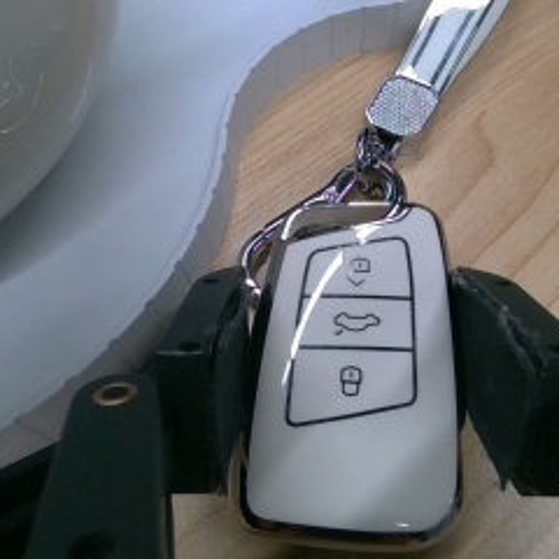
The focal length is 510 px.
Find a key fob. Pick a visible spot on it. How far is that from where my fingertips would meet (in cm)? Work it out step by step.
Where the fingertips would meet: at (343, 313), depth ~ 11.4 cm
Key fob: at (350, 469), depth ~ 7.6 cm
Forward = object depth - fingertip depth = 7.6 - 11.4 = -3.8 cm
Right of the fingertips ~ -0.2 cm
Down from the fingertips ~ 2.1 cm
Total distance = sqrt(forward**2 + right**2 + down**2) = sqrt((-3.8)**2 + (-0.2)**2 + 2.1**2) = 4.3 cm
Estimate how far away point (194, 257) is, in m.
0.112
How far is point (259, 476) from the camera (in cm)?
7.7
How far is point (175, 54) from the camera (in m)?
0.137
